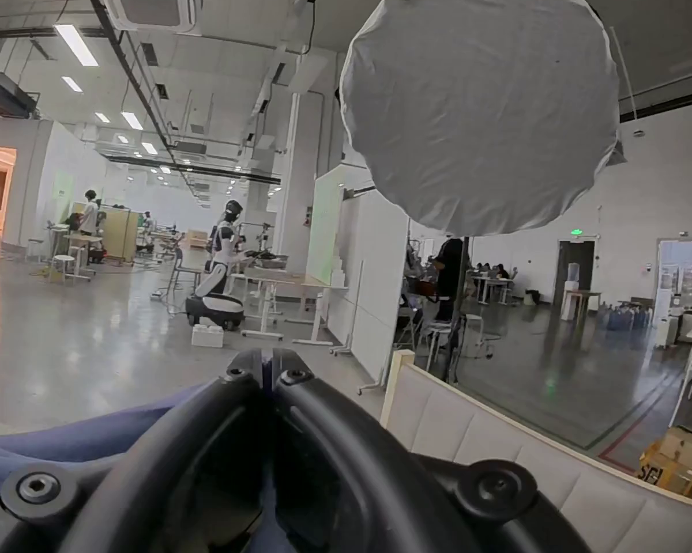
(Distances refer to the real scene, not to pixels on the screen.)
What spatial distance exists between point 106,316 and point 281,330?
2.193 m

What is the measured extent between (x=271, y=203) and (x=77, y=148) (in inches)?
184.77

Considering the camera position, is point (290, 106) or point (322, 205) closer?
point (322, 205)

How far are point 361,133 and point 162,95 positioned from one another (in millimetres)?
8066

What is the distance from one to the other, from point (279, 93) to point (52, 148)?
16.974ft

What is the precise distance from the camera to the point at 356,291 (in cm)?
358.3

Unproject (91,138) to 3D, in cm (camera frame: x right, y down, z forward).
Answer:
(-569.2, -298.2, 532.9)

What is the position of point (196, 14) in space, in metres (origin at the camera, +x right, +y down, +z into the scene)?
(-1.311, -2.471, 2.156)

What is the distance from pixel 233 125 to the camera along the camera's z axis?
6944 millimetres

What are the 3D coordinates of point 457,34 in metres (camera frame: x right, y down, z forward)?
(0.306, -0.553, 0.623)

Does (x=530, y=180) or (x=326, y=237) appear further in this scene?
(x=326, y=237)

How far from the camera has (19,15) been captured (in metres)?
2.459

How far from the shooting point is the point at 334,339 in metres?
4.085

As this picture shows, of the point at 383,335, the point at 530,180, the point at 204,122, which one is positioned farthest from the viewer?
the point at 204,122

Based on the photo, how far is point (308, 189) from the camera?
5857mm

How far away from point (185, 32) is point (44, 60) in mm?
5522

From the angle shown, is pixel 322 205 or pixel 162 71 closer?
pixel 322 205

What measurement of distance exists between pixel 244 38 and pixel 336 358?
5.876 meters

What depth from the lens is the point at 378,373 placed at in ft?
9.339

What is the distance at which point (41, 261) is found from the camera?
442.3 centimetres

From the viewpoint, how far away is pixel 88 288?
3951mm

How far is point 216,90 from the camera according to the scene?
637.9 cm

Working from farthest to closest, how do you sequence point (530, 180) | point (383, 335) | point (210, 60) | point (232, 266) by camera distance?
point (210, 60)
point (232, 266)
point (383, 335)
point (530, 180)
